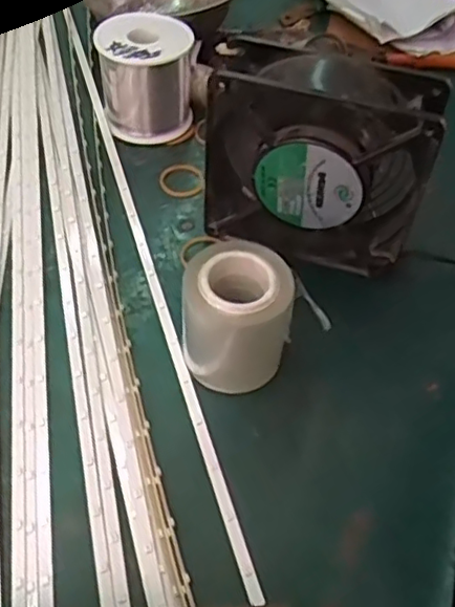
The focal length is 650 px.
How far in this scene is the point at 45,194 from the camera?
426 mm

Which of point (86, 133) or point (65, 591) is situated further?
point (86, 133)

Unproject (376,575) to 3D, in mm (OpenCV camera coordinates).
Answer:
(66, 120, 290)

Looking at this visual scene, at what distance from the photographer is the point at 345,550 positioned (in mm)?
298

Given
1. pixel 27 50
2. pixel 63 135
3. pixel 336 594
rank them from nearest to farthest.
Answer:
pixel 336 594, pixel 63 135, pixel 27 50

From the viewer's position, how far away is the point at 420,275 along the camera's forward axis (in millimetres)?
394

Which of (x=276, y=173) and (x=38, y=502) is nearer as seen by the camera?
(x=38, y=502)

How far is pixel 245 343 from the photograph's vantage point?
12.40 inches

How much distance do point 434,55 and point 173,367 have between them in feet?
1.210

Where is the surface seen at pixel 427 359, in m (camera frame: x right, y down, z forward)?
(0.113, 0.031, 0.367)

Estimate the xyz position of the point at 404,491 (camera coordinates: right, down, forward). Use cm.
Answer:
(8.7, 9.2, 32.1)

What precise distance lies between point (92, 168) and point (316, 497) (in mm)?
261

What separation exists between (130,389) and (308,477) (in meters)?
0.100

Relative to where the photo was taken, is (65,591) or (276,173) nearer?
(65,591)

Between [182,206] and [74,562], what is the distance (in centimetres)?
23.0

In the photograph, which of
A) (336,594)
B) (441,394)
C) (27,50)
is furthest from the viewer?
(27,50)

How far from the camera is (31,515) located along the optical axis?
0.301m

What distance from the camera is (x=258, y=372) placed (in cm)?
33.9

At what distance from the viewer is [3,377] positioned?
343 mm

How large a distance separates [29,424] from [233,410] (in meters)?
0.103

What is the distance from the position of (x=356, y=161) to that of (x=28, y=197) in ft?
0.704

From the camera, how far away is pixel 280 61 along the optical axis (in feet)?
1.119

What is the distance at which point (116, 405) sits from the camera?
33.3cm
